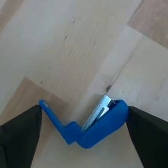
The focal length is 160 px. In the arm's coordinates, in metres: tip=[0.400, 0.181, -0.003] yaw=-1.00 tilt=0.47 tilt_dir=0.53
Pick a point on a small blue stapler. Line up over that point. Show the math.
Small blue stapler: at (85, 126)
Going straight down, the gripper lands at: (83, 111)
Error right in the image ≈ 0.001 m
Error up in the image ≈ -0.010 m
Image right, in the arm's axes = (cos(yaw), sin(yaw)) = (cos(-1.00), sin(-1.00)) = (0.540, -0.841)
Image up, in the arm's axes = (-sin(yaw), cos(yaw)) = (0.841, 0.540)
Move = error right · image right + error up · image up = 0.001 · (0.540, -0.841) + (-0.010) · (0.841, 0.540) = (-0.008, -0.006) m
Goal = tip + move = (0.400, 0.181) + (-0.008, -0.006) = (0.392, 0.175) m
Distance to move = √((-0.008)² + (-0.006)²) = 0.010 m
Lined up before the move (within 0.02 m)? 0.010 < 0.02, so yes
